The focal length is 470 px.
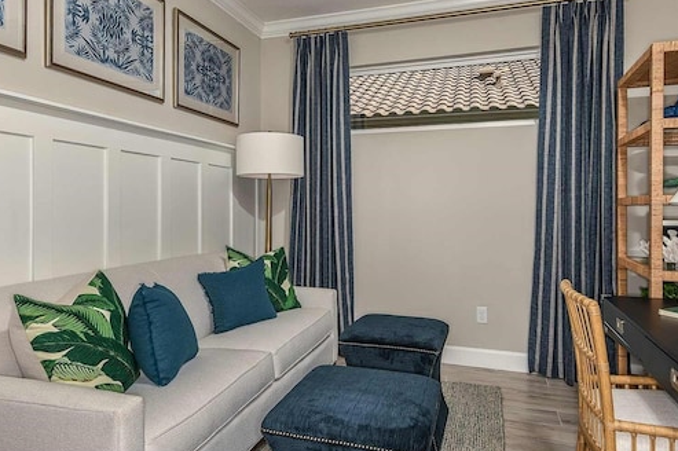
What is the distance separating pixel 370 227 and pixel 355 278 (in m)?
0.43

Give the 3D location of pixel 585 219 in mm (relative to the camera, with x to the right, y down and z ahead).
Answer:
(1615, -43, 3124)

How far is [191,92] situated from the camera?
3.08 meters

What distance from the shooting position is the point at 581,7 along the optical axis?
3.11 meters

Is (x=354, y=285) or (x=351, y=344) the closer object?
(x=351, y=344)

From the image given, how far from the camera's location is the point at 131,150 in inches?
98.4

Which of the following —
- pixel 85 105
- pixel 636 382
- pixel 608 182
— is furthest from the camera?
pixel 608 182

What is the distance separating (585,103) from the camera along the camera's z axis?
3110 millimetres

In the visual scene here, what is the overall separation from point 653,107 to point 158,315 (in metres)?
2.37

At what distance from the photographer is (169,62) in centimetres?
285

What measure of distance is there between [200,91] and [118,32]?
2.55ft

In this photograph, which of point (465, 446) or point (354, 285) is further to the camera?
point (354, 285)

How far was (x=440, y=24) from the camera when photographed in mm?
3515

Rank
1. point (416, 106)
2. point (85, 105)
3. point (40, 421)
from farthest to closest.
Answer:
point (416, 106) → point (85, 105) → point (40, 421)

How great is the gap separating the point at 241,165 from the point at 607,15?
8.51 ft

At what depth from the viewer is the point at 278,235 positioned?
13.1 ft

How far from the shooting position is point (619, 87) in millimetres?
2828

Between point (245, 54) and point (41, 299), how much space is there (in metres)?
2.57

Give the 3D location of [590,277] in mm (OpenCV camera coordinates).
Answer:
(1639, 333, 3111)

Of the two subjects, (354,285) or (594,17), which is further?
(354,285)

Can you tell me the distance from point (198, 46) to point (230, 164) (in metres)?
0.85

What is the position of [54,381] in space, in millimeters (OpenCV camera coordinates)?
(-876, 479, 1461)

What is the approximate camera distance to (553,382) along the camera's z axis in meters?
3.14
